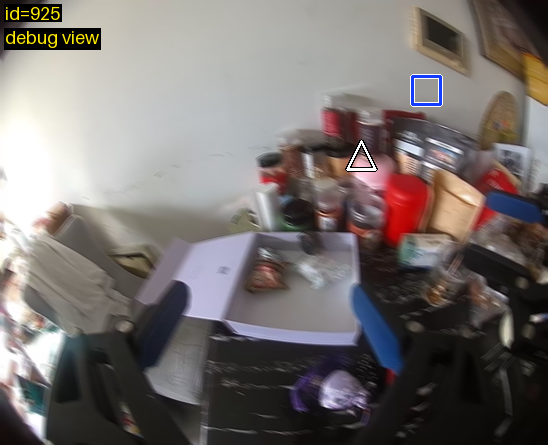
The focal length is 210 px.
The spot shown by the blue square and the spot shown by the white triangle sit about 0.338 metres from each other.
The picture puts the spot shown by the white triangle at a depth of 0.439 metres.
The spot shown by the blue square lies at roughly 0.398 metres from the camera.
